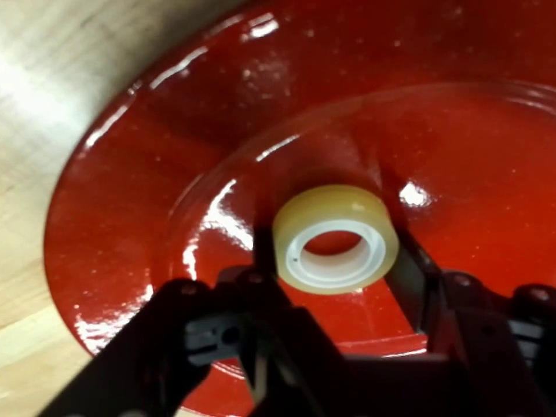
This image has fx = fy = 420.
<question>Tell me the distance from the viewpoint to the white core near (303, 266).</question>
<answer>Approx. 6.3 inches</answer>
<question>Does pixel (373, 212) lie farther from the camera than pixel (164, 373)? Write 1 for yes and 0 for no.</question>
<answer>1</answer>
<question>Along the viewing direction, how far away is the red plate near (110, 214)?</question>
<answer>Approx. 5.7 inches</answer>
<question>How far does the red plate near (110, 214) sit from the white core near (303, 266)?</question>
<answer>Approx. 2.8 inches</answer>
<question>What's the depth to pixel (263, 109)?</question>
<answer>Approx. 5.0 inches</answer>
<question>Quick one: depth of pixel (231, 157)?</question>
<answer>Approx. 5.4 inches</answer>
